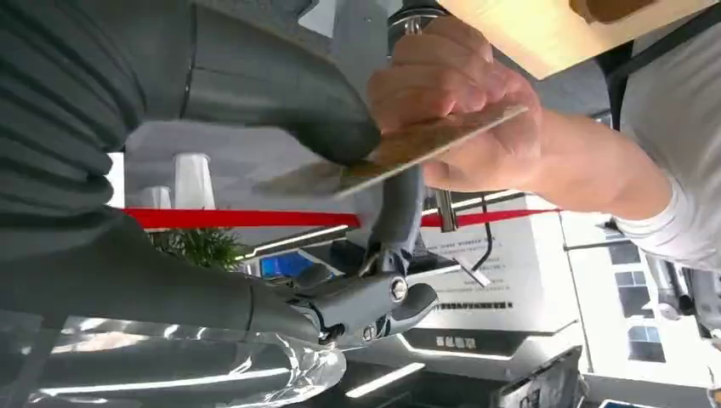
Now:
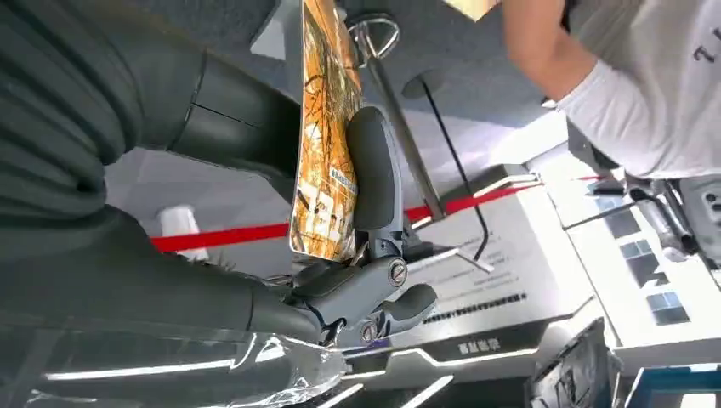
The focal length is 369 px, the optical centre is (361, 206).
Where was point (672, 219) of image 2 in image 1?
[676, 277]
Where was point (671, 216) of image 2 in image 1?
[676, 274]
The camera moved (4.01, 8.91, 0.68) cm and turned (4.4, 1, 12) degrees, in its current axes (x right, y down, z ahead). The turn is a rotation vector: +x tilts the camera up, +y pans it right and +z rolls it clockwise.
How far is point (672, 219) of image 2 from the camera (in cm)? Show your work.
Same point in image 1: (676, 277)
Lens distortion: small
Without the rotation = (676, 277) rotated by (-4.4, -1, -12) degrees = (679, 239)
Parallax in y = 239 − 219 = 20 px
Pixels from centre = 239 − 206 = 33 px
Depth = (focal length × move down − pixels from centre × move ahead) ÷ parallax = (369 × 8.91 − 33 × 0.68) ÷ 20 = (3287.79 − 22.44) ÷ 20 = 3265.35 ÷ 20 = 163.3 cm
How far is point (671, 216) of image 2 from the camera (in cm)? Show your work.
Same point in image 1: (676, 274)
Lens distortion: small
Without the rotation = (676, 274) rotated by (-4.4, -1, -12) degrees = (678, 236)
Parallax in y = 236 − 216 = 20 px
Pixels from centre = 236 − 206 = 30 px
Depth = (focal length × move down − pixels from centre × move ahead) ÷ parallax = (369 × 8.91 − 30 × 0.68) ÷ 20 = (3287.79 − 20.4) ÷ 20 = 3267.39 ÷ 20 = 163.4 cm
